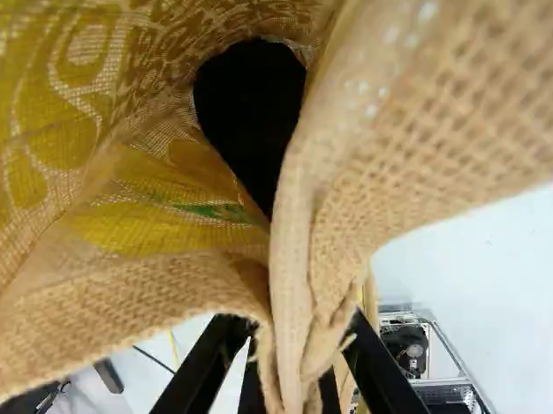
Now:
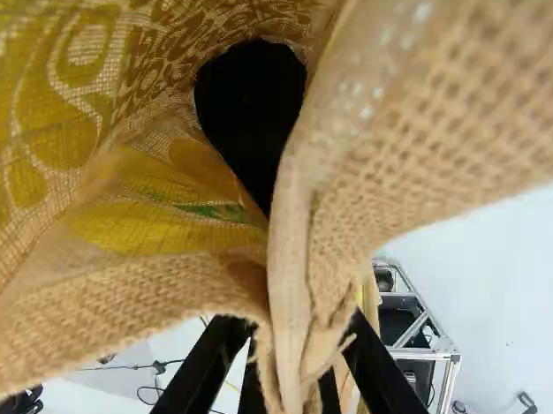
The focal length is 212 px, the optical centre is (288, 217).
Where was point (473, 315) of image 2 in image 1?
[524, 362]
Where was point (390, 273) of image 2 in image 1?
[422, 330]
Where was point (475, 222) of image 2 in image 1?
[528, 253]
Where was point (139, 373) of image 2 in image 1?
out of view
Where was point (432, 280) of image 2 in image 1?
[473, 327]
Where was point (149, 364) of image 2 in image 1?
out of view
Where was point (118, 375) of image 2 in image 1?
out of view
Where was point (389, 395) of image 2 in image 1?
on the gripper
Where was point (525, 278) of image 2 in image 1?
out of view
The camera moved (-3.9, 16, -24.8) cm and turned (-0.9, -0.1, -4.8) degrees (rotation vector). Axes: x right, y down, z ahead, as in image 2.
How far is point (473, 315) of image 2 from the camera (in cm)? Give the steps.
Same point in image 1: (524, 362)
Lens distortion: too large to triangulate
Depth by eye ≈ 111.2 cm
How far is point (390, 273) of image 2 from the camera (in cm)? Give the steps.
Same point in image 1: (422, 330)
Lens distortion: small
Corrected for the turn = (422, 330) rotated by (0.9, 0.1, 4.8) degrees = (412, 337)
Shift in y = 337 - 273 = 64 px
Pixels from centre = 337 - 217 = 120 px
Depth = (focal length × move down - pixels from centre × move ahead) / shift = (212 × 16 - 120 × (-24.8)) / 64 = (3392 - (-2976)) / 64 = 6368 / 64 = 99.5 cm
